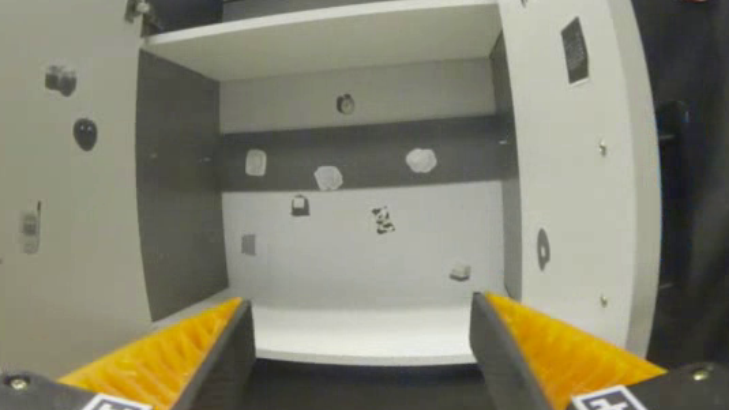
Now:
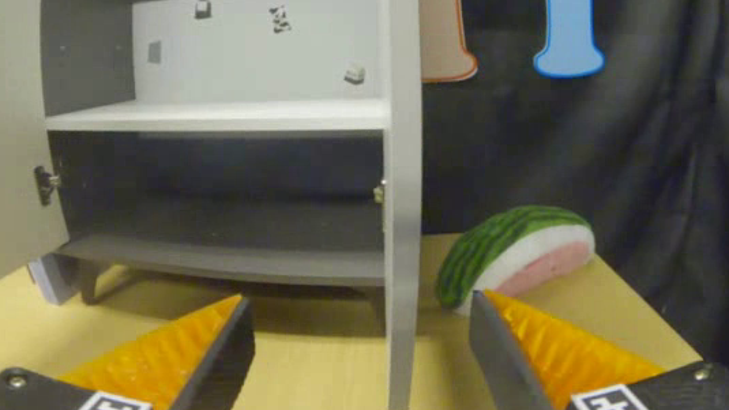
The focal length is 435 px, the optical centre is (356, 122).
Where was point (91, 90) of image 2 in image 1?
[183, 279]
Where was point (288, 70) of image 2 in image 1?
[396, 268]
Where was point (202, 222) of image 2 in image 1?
[304, 407]
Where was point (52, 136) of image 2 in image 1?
hidden
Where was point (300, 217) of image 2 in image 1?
[404, 400]
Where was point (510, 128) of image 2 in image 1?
hidden
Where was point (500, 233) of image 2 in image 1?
hidden
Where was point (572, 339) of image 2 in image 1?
on the gripper
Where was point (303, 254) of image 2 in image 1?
out of view
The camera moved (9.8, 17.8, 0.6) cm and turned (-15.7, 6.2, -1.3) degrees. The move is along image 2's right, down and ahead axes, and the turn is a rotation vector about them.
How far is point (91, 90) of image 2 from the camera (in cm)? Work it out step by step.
Same point in image 1: (183, 279)
Lens distortion: too large to triangulate
Estimated depth ≈ 62.2 cm
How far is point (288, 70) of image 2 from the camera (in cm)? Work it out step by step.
Same point in image 1: (396, 268)
Lens distortion: too large to triangulate
Estimated depth ≈ 71.9 cm
